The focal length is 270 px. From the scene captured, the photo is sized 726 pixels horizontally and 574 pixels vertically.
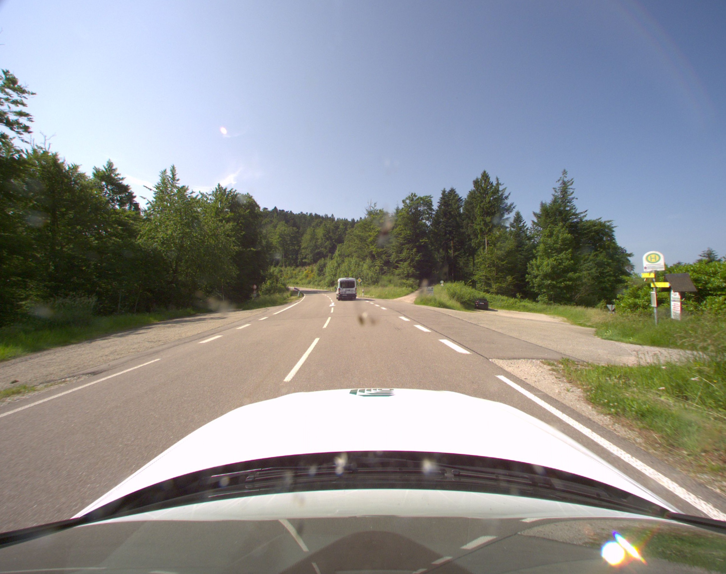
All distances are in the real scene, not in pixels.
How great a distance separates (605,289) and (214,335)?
6894 centimetres

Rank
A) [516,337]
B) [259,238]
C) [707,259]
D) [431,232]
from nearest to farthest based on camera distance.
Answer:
[516,337]
[707,259]
[431,232]
[259,238]

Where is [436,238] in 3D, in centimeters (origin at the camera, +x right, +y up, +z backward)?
(1785, 1217, -7081)

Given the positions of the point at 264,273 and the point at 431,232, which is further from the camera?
the point at 264,273

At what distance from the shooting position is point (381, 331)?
29.9ft

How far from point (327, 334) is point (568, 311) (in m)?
41.0

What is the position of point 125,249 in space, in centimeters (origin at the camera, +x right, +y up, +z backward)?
(-2066, 299, -2312)

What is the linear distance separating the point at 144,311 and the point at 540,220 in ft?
234

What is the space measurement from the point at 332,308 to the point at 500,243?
128 ft

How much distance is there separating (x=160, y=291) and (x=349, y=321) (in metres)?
27.5

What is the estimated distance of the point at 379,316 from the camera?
1394 cm

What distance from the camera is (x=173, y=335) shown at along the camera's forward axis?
10.9 m

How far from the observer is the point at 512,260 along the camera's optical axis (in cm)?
4813

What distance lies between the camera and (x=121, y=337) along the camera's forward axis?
37.5 ft

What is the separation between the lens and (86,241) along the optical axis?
2224 centimetres

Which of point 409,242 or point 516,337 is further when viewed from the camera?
point 409,242

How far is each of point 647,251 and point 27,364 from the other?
19.4 meters

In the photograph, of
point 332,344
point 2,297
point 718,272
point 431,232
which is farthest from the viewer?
point 431,232

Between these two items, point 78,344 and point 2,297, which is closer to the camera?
point 78,344

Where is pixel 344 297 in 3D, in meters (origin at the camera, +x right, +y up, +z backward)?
(-2.52, -1.22, -28.45)

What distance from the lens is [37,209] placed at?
71.8ft

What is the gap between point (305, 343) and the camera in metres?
7.51

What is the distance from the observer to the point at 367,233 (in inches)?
2710
